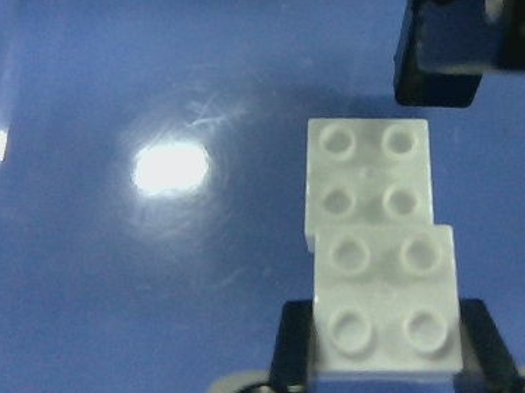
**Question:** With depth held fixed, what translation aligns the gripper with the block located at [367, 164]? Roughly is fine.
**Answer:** Translate 3 mm to the left and 42 mm up.

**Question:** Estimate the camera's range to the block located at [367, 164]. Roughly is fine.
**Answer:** I'd say 166 mm.

